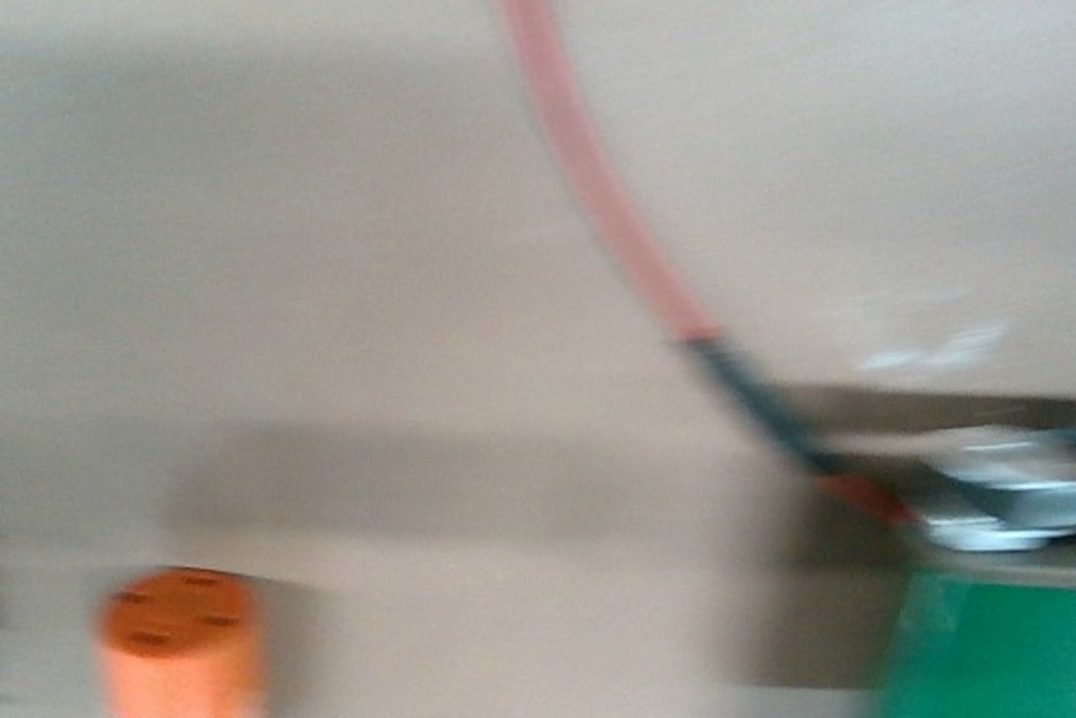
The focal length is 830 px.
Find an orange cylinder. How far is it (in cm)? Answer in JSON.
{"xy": [179, 640], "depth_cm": 24.6}
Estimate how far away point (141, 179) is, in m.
0.214
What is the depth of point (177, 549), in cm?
27.0
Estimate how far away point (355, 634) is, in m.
0.286
